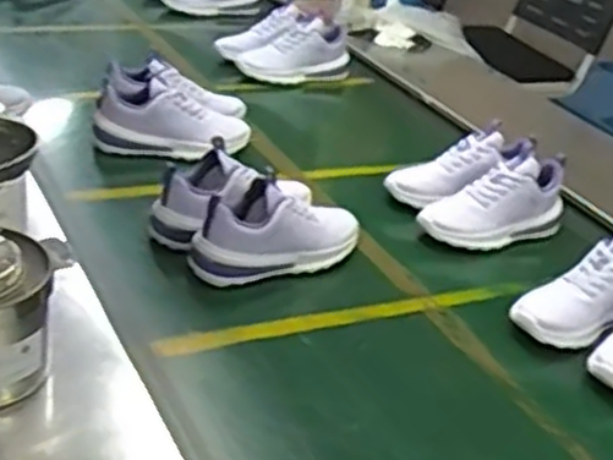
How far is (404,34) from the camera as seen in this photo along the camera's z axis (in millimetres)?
1848

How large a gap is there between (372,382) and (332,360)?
0.166ft

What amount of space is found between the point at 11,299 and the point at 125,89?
23.92 inches

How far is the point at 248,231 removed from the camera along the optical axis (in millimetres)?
1034

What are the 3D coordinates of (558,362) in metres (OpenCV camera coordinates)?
(0.282, 0.149, 1.019)

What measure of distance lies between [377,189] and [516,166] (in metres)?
0.203

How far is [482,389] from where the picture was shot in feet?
3.069

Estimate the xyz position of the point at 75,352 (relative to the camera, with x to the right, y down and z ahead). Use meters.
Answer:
(-0.217, 0.115, 0.838)

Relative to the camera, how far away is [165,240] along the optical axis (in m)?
1.067

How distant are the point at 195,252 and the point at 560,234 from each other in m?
0.533

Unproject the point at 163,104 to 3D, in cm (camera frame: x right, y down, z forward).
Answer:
(-20.2, -17.6, 126.8)

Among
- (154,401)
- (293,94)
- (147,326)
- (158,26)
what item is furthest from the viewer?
(158,26)

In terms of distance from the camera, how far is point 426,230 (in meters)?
1.175

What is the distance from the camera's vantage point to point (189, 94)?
1318mm

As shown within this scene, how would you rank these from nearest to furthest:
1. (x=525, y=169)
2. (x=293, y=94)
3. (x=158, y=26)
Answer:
(x=525, y=169) → (x=293, y=94) → (x=158, y=26)

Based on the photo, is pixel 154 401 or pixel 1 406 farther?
pixel 154 401

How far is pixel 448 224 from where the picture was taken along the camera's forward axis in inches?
46.63

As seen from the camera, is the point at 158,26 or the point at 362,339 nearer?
the point at 362,339

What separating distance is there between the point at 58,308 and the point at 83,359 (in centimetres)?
7.7

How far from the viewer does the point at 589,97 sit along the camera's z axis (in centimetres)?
269.1

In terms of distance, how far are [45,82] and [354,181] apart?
0.830 m

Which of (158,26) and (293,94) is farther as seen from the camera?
(158,26)

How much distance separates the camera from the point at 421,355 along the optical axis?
0.973 metres
